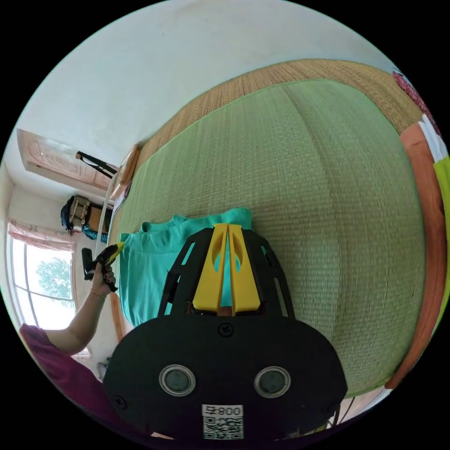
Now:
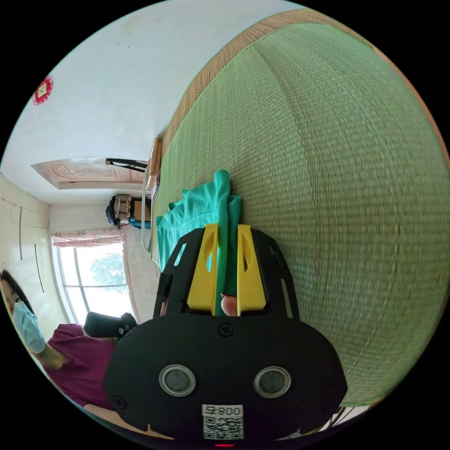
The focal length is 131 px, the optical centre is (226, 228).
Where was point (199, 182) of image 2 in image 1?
[195, 211]
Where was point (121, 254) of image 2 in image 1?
[68, 264]
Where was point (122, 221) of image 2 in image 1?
[75, 227]
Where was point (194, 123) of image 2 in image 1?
[193, 143]
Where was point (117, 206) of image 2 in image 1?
[73, 209]
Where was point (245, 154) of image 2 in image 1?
[269, 199]
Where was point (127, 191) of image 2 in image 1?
[87, 194]
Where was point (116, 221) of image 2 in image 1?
[69, 225]
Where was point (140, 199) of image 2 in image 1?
[100, 207]
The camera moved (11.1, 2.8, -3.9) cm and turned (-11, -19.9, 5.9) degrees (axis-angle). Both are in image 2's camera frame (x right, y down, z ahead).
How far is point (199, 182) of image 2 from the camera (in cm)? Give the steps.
Match in image 1: (195, 211)
Lens distortion: small
Without the rotation = (195, 211) rotated by (11, 19.9, -5.9) degrees = (238, 186)
Shift in x = 238 - 199 = 39 px
Pixels from centre = 238 - 226 = 12 px
Depth = (focal length * move right - pixels from centre * move ahead) / shift = (131 * 11.1 - 12 * (-3.9)) / 39 = (1454.1 - (-46.8)) / 39 = 1500.9 / 39 = 38.5 cm
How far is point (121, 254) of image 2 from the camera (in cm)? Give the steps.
Match in image 1: (68, 264)
Lens distortion: too large to triangulate
Depth ~ 313.3 cm
